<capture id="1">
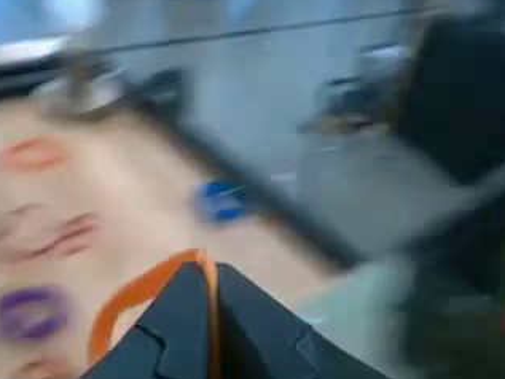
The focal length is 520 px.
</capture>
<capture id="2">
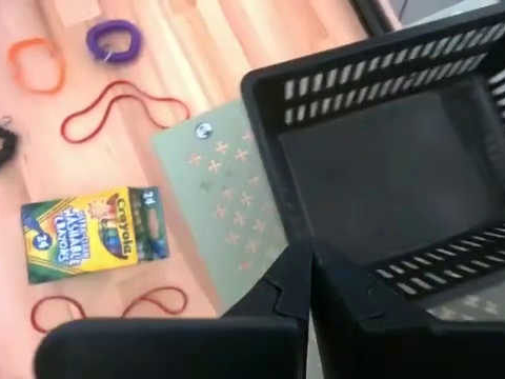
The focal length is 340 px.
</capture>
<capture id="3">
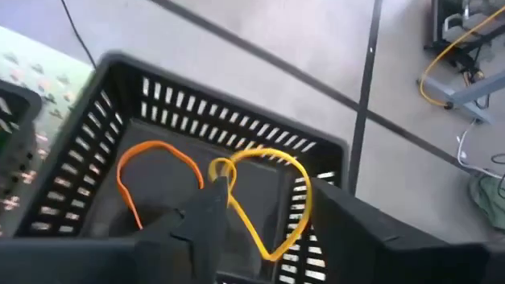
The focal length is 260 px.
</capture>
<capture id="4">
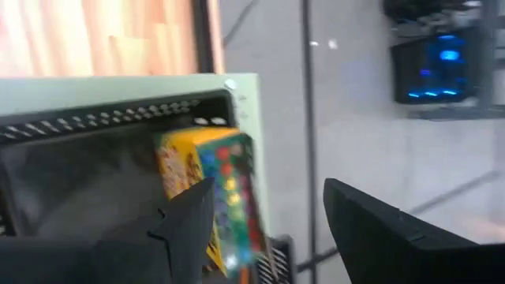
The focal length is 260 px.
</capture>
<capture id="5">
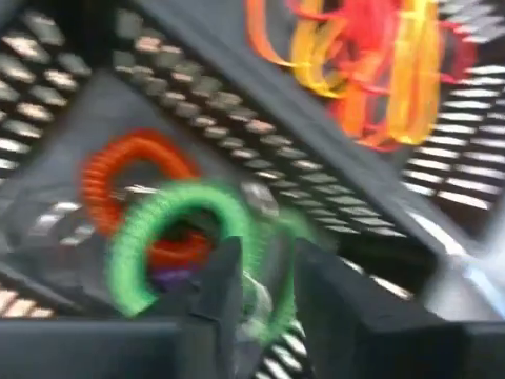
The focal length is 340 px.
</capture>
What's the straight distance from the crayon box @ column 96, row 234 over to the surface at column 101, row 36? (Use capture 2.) 0.21 meters
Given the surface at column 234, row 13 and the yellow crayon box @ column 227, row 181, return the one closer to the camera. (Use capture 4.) the yellow crayon box @ column 227, row 181
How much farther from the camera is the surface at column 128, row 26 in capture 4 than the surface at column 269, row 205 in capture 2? 0.13 meters
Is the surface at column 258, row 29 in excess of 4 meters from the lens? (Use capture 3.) no
